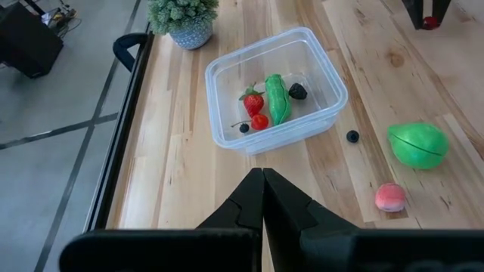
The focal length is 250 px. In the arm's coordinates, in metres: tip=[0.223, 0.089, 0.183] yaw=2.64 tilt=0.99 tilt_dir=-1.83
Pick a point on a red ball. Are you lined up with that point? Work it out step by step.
Red ball: at (390, 193)
Where the gripper would land, going straight down: (315, 252)
Gap right in the image ≈ 0.084 m
Gap up in the image ≈ 0.048 m
Image right, in the arm's axes = (cos(yaw), sin(yaw)) = (cos(2.64), sin(2.64)) = (-0.877, 0.481)
Image up, in the arm's axes = (-sin(yaw), cos(yaw)) = (-0.481, -0.877)
Move = gap right * image right + gap up * image up = 0.084 * (-0.877, 0.481) + 0.048 * (-0.481, -0.877) = (-0.097, -0.002) m
New position = tip + move = (0.223, 0.089) + (-0.097, -0.002) = (0.126, 0.087) m
Length of the move = sqrt((-0.097)^2 + (-0.002)^2) = 0.097 m
Lined up (within 0.02 m)? 0.097 >= 0.02, so no
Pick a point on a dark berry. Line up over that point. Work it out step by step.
Dark berry: at (298, 93)
Where the gripper would land, going straight down: (315, 252)
Gap right in the image ≈ 0.010 m, after correcting for the viewing angle (in raw pixels, the point is left of the landing spot)
Gap up in the image ≈ 0.212 m
Image right, in the arm's axes = (cos(yaw), sin(yaw)) = (cos(2.64), sin(2.64)) = (-0.877, 0.481)
Image up, in the arm's axes = (-sin(yaw), cos(yaw)) = (-0.481, -0.877)
Move = gap right * image right + gap up * image up = 0.010 * (-0.877, 0.481) + 0.212 * (-0.481, -0.877) = (-0.111, -0.181) m
New position = tip + move = (0.223, 0.089) + (-0.111, -0.181) = (0.112, -0.092) m
Length of the move = sqrt((-0.111)^2 + (-0.181)^2) = 0.212 m
Lined up before the move (within 0.02 m)? 0.212 >= 0.02, so no
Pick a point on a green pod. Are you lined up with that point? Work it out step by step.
Green pod: at (276, 91)
Where the gripper would land, going straight down: (315, 252)
Gap right in the image ≈ -0.019 m
Gap up in the image ≈ 0.214 m
Image right, in the arm's axes = (cos(yaw), sin(yaw)) = (cos(2.64), sin(2.64)) = (-0.877, 0.481)
Image up, in the arm's axes = (-sin(yaw), cos(yaw)) = (-0.481, -0.877)
Move = gap right * image right + gap up * image up = -0.019 * (-0.877, 0.481) + 0.214 * (-0.481, -0.877) = (-0.086, -0.197) m
New position = tip + move = (0.223, 0.089) + (-0.086, -0.197) = (0.137, -0.108) m
Length of the move = sqrt((-0.086)^2 + (-0.197)^2) = 0.215 m
Lined up (within 0.02 m)? 0.215 >= 0.02, so no
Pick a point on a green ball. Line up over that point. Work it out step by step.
Green ball: at (419, 140)
Where the gripper would land, going straight down: (315, 252)
Gap right in the image ≈ 0.120 m
Gap up in the image ≈ 0.089 m
Image right, in the arm's axes = (cos(yaw), sin(yaw)) = (cos(2.64), sin(2.64)) = (-0.877, 0.481)
Image up, in the arm's axes = (-sin(yaw), cos(yaw)) = (-0.481, -0.877)
Move = gap right * image right + gap up * image up = 0.120 * (-0.877, 0.481) + 0.089 * (-0.481, -0.877) = (-0.148, -0.020) m
New position = tip + move = (0.223, 0.089) + (-0.148, -0.020) = (0.075, 0.069) m
Length of the move = sqrt((-0.148)^2 + (-0.020)^2) = 0.149 m
Lined up before the move (within 0.02 m)? 0.149 >= 0.02, so no
